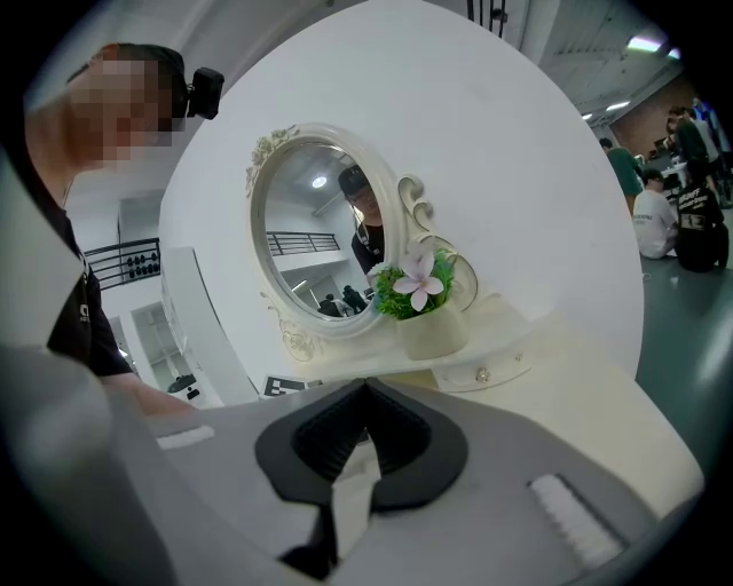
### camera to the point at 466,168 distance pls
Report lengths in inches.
11 inches

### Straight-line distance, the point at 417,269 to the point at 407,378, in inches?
9 inches

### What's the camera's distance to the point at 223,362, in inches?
36 inches

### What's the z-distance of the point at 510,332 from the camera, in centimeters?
24 centimeters

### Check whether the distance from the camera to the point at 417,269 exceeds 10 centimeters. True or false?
true

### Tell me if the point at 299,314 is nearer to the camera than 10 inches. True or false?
false

